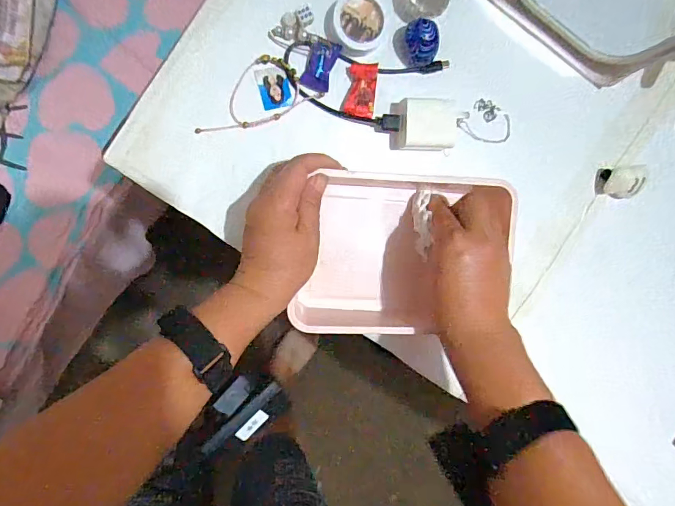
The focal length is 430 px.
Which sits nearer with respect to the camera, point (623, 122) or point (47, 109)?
point (623, 122)

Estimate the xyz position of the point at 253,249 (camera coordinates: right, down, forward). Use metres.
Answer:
(-0.066, -0.003, 0.335)

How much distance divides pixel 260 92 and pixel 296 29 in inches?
2.52

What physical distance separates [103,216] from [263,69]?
43.0 cm

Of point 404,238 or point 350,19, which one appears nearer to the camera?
point 350,19

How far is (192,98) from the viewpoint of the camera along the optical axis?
1.258ft

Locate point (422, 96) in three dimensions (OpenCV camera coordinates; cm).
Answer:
(8.3, -15.3, 42.3)

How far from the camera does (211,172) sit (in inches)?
15.64

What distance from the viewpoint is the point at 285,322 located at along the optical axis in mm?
368

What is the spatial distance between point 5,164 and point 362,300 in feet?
1.940

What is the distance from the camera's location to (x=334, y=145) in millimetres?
413

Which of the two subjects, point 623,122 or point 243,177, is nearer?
point 243,177

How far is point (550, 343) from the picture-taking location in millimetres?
606

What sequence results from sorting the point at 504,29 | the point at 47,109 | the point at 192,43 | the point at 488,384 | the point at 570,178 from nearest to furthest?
the point at 488,384 < the point at 192,43 < the point at 504,29 < the point at 570,178 < the point at 47,109

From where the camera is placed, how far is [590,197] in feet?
1.551

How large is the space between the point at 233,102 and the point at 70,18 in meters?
0.413

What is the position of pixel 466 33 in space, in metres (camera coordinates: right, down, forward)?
(0.122, -0.208, 0.414)

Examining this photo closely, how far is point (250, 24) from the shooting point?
1.266ft

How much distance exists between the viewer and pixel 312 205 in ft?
1.146

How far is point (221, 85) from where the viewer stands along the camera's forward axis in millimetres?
387

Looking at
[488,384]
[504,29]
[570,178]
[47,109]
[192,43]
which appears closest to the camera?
[488,384]

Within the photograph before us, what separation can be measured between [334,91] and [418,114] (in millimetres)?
87

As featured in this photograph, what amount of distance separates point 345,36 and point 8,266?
627mm
